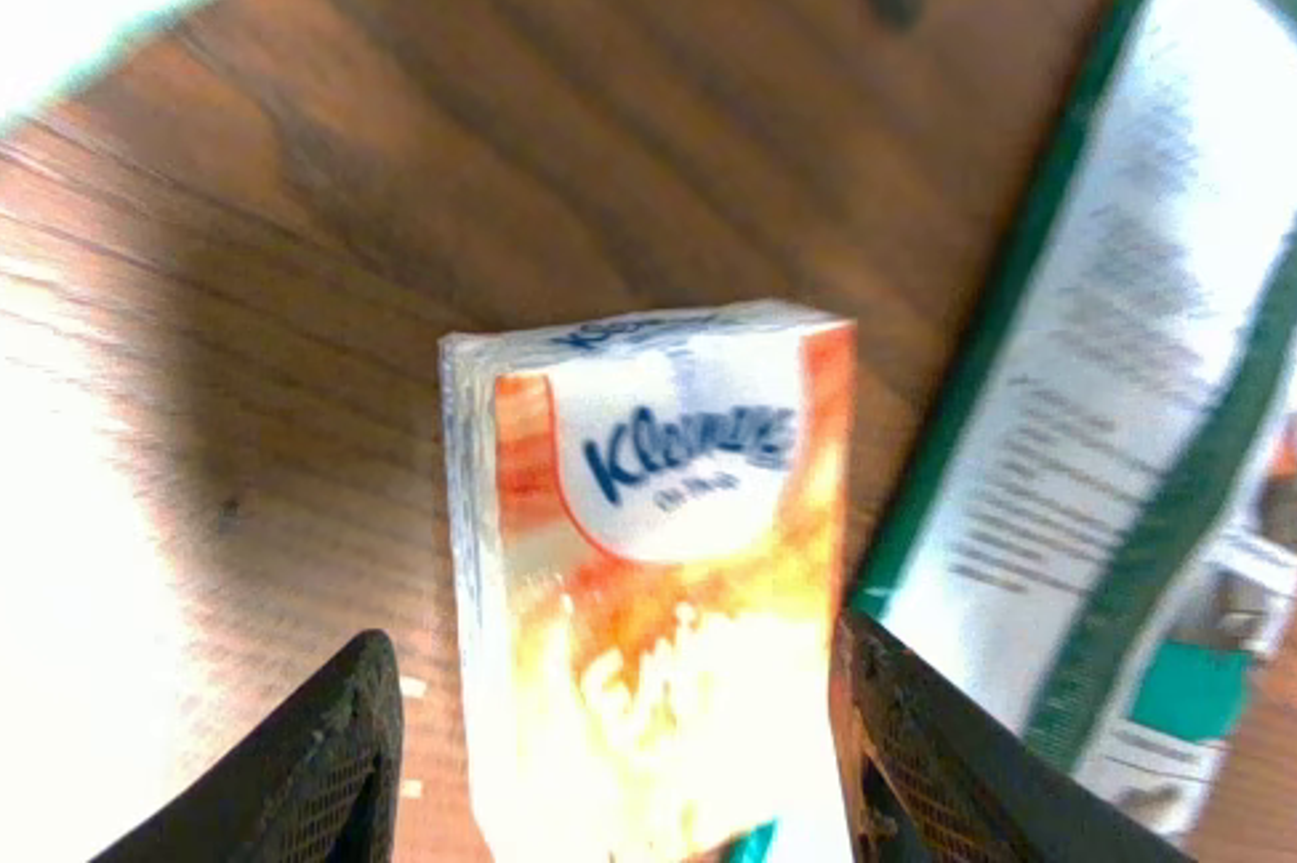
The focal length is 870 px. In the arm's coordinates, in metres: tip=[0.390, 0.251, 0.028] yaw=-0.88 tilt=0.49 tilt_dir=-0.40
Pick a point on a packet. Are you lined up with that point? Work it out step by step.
Packet: at (645, 427)
Going straight down, the gripper lands at: (551, 647)
Gap right in the image: about 0.012 m
Gap up in the image: about 0.027 m
Image right, in the arm's axes = (cos(yaw), sin(yaw)) = (cos(-0.88), sin(-0.88)) = (0.637, -0.771)
Image up, in the arm's axes = (-sin(yaw), cos(yaw)) = (0.771, 0.637)
Move = gap right * image right + gap up * image up = 0.012 * (0.637, -0.771) + 0.027 * (0.771, 0.637) = (0.028, 0.008) m
New position = tip + move = (0.390, 0.251) + (0.028, 0.008) = (0.418, 0.259) m
Distance to move = sqrt(0.028^2 + 0.008^2) = 0.029 m
Lined up (within 0.02 m)? 0.029 >= 0.02, so no
